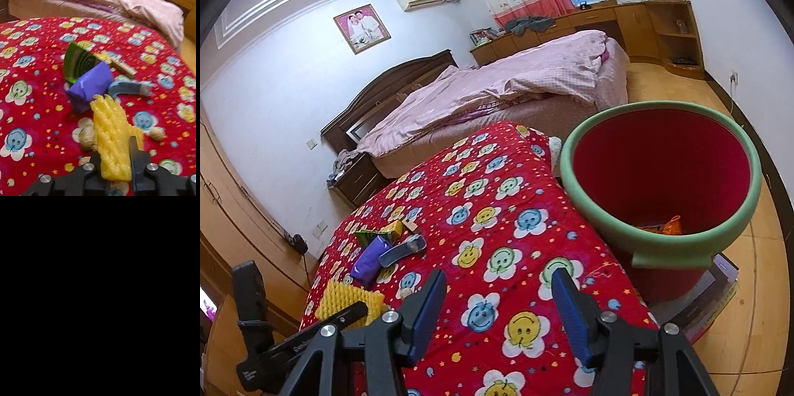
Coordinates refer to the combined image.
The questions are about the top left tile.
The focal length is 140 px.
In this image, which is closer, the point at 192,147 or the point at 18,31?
the point at 192,147

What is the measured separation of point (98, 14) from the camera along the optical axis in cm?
83.3

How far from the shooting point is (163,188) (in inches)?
2.13

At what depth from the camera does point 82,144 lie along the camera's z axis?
0.139m

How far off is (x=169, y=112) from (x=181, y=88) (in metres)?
0.081

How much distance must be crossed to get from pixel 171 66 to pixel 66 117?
0.251m

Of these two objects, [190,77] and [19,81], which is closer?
[19,81]

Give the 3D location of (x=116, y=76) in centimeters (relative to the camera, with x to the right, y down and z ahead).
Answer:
(3.0, -3.4, 22.4)

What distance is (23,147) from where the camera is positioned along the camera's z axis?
131 millimetres

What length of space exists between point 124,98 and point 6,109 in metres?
0.162

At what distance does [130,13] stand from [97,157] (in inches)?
35.68

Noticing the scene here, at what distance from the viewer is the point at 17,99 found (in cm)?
16.8

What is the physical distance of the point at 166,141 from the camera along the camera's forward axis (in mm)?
160

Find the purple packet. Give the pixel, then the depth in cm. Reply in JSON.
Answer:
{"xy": [91, 87], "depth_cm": 15.7}

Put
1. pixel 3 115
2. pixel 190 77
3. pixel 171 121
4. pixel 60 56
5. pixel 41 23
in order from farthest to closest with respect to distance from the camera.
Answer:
pixel 41 23 > pixel 190 77 > pixel 60 56 > pixel 171 121 > pixel 3 115

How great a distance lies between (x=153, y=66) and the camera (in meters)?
0.266

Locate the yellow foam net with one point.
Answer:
(112, 126)

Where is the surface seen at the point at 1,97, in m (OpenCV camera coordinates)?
(-0.137, -0.002, 0.165)

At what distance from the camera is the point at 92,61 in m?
0.201
